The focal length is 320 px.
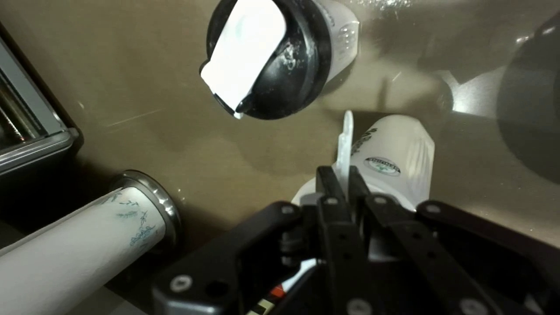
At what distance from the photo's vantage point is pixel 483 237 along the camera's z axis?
0.337 feet

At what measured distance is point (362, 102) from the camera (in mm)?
349

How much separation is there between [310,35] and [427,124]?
18.5 cm

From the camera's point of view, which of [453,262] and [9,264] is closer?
[453,262]

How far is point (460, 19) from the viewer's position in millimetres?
279

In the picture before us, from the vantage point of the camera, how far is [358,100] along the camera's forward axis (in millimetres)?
350

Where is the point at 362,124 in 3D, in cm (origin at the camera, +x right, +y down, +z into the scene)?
(8.9, -3.7, 35.9)

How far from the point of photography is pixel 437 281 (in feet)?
0.250

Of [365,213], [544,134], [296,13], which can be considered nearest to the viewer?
[365,213]

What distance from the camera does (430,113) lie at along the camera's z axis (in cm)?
32.1

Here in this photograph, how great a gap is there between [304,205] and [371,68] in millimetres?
241

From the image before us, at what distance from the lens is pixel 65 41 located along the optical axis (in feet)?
1.827

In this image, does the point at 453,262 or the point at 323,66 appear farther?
the point at 323,66

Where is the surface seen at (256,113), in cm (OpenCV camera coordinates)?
(-1.9, -3.4, 23.9)

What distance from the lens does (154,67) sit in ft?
1.571

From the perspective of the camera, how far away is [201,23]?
0.408 meters

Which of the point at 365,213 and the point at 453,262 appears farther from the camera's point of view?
the point at 365,213

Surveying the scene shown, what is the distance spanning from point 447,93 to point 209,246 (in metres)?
0.288

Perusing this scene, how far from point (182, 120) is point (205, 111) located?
2.17 inches

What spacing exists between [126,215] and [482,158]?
1.774 feet

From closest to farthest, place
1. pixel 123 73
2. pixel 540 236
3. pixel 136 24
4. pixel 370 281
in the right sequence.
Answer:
pixel 370 281, pixel 540 236, pixel 136 24, pixel 123 73

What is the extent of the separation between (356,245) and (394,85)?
270 millimetres

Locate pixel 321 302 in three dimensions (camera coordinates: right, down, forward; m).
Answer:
(0.010, 0.036, 0.081)
